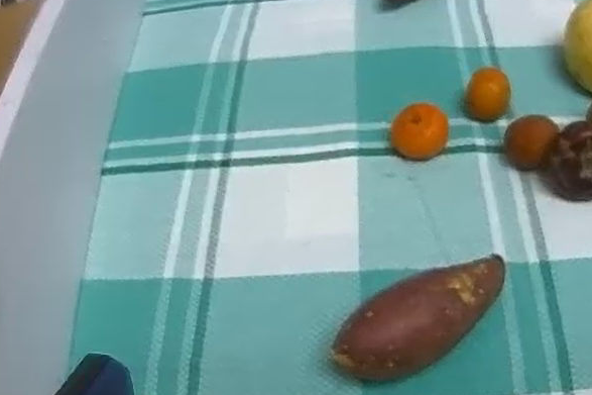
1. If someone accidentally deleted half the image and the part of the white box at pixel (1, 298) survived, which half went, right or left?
right
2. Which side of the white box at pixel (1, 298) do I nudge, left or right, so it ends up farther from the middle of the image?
right
